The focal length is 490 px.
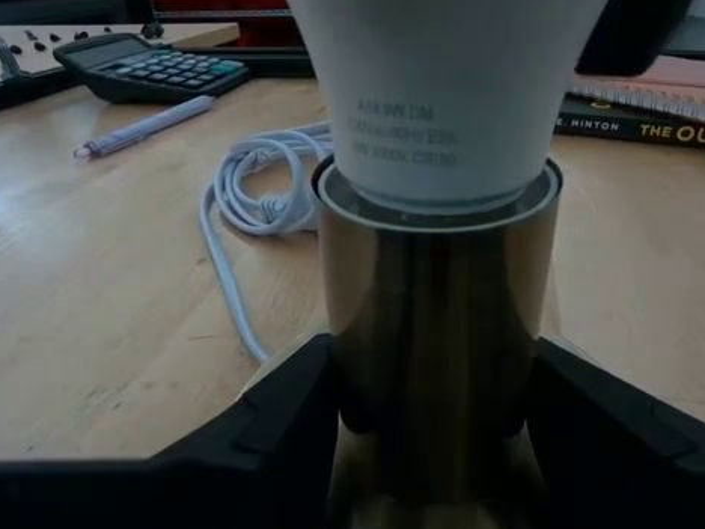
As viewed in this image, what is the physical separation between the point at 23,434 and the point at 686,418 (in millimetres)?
157

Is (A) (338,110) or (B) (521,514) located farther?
(B) (521,514)

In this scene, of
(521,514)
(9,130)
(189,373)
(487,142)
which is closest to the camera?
(487,142)

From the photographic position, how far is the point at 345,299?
80 mm

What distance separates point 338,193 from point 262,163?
0.23 metres

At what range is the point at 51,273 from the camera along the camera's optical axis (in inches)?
8.27

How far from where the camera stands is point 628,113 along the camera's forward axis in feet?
1.00

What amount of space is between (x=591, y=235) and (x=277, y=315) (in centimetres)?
13.9

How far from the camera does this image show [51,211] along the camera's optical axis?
26.4 cm

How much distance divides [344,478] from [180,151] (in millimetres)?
283

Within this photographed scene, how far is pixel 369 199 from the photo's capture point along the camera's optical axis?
0.235 feet

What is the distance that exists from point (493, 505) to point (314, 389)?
0.159 feet

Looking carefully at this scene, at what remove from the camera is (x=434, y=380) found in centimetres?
7.8

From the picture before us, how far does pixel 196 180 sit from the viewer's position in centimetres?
28.9

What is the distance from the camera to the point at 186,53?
0.57m

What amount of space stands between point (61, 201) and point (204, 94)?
197 millimetres

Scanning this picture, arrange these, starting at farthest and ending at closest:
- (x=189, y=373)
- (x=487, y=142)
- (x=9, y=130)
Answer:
(x=9, y=130), (x=189, y=373), (x=487, y=142)

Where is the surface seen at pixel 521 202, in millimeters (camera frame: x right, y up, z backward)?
(25, 9, -70)

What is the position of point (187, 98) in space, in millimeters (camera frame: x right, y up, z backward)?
(-141, 142, -430)

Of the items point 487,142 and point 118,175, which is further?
point 118,175

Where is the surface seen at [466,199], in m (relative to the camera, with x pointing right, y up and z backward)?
(0.016, 0.009, -0.066)

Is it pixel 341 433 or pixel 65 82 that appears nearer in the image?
pixel 341 433

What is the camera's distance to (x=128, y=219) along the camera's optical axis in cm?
25.1
